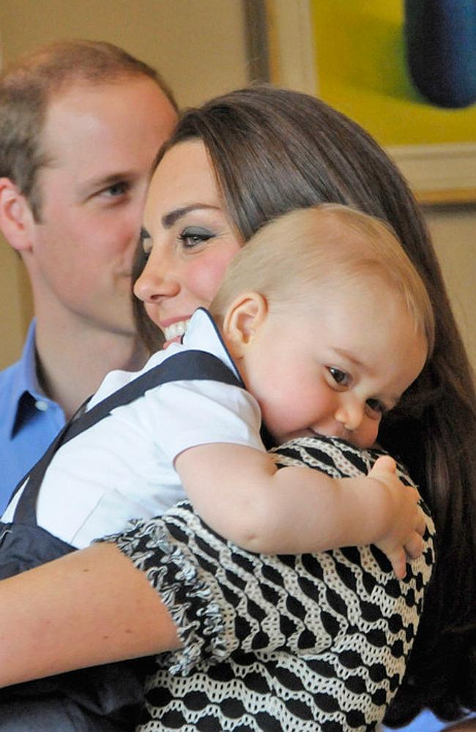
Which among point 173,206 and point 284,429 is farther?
point 173,206

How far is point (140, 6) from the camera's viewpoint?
19.6 ft

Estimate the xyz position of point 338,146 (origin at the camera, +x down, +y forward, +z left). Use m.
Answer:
(-0.28, 2.94, -0.13)

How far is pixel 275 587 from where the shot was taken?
2.19 m

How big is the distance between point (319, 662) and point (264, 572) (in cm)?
16

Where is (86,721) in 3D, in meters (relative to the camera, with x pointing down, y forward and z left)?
(0.31, 2.06, 0.13)

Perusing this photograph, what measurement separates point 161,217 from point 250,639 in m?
0.97

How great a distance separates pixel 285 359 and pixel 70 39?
112 inches

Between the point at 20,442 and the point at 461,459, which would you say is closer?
the point at 461,459

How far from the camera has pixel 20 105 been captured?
16.2 ft

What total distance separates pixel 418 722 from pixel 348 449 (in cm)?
112

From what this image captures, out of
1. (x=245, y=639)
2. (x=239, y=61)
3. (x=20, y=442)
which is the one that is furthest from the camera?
(x=239, y=61)

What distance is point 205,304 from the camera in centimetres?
293

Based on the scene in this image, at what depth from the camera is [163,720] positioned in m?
2.19

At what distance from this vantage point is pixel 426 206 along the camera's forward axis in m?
6.20

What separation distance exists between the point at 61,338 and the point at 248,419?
271 centimetres

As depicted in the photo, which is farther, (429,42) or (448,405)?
(429,42)

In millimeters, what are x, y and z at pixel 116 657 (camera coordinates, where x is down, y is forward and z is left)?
(259, 2062, 108)

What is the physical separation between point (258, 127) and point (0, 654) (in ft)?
3.77

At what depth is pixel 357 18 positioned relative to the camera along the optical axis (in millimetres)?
6059

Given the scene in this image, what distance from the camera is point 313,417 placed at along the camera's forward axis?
8.01 ft

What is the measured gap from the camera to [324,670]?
2.28 metres

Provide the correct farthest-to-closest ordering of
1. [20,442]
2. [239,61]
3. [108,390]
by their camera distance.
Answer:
[239,61] → [20,442] → [108,390]
